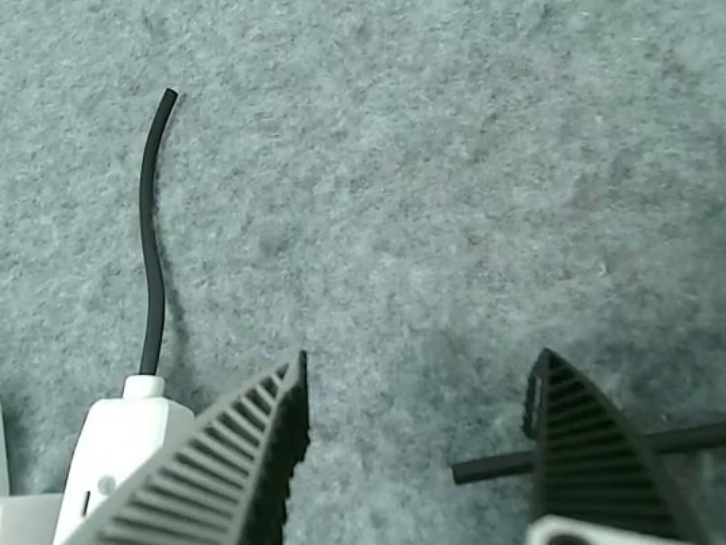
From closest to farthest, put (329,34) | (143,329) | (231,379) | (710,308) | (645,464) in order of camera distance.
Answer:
(645,464) < (710,308) < (231,379) < (143,329) < (329,34)

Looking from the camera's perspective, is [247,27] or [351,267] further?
[247,27]

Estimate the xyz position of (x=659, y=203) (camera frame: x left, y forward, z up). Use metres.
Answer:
(-0.083, 0.171, 0.020)

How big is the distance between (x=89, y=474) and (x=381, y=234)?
0.11 meters

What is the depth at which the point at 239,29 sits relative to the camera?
0.871 ft

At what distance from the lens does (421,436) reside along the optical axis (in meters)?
0.17

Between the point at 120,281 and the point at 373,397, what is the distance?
0.365 feet

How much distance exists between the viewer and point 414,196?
0.655ft

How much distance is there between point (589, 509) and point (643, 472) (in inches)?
0.47

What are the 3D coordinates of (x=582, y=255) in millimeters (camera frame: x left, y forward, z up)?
(-62, 173, 5)

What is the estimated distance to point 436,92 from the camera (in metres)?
0.21

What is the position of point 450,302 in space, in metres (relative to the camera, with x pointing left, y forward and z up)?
(-0.026, 0.180, -0.009)

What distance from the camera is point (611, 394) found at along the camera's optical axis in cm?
15.5

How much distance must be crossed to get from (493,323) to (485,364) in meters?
0.01

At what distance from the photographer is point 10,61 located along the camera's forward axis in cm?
32.0

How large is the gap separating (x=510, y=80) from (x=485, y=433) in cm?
11.7

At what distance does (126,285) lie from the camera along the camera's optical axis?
0.742 ft

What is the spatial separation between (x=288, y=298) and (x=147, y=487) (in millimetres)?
113

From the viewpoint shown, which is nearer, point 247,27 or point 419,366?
point 419,366

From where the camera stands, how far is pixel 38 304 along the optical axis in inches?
9.36

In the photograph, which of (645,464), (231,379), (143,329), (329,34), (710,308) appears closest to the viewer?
(645,464)

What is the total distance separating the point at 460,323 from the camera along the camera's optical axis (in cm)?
17.7

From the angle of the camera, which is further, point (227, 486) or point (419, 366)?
point (419, 366)
